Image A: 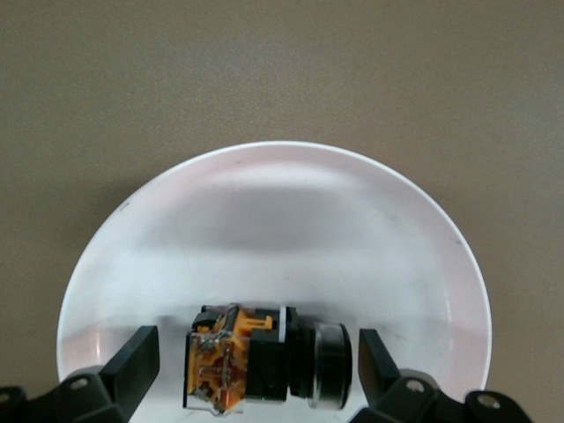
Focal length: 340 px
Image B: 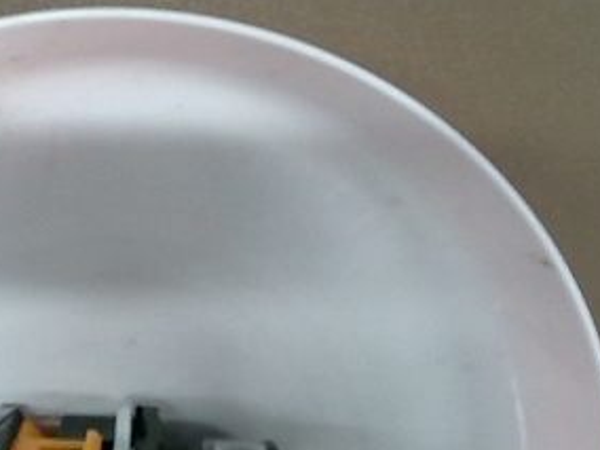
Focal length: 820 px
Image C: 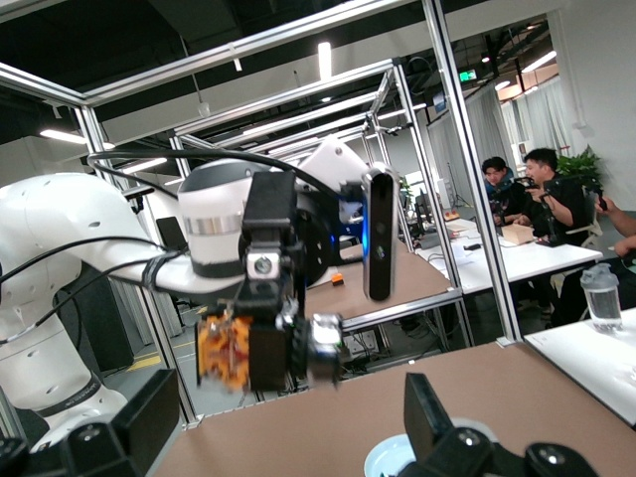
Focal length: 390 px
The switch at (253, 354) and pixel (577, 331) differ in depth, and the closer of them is the switch at (253, 354).
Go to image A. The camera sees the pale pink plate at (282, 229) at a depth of 15.3 centimetres.
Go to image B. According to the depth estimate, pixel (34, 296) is 14.9 centimetres from the camera.
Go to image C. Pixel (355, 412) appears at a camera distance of 113.7 centimetres.
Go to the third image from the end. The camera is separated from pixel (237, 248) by 15.4 centimetres.
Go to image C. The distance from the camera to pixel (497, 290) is 125.1 centimetres.
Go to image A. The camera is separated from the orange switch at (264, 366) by 13.4 centimetres.
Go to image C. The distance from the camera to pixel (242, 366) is 23.7 centimetres.
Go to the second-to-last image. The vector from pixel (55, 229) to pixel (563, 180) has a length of 9.9 centimetres.
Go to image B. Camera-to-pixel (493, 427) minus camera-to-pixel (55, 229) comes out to 2.3 centimetres.
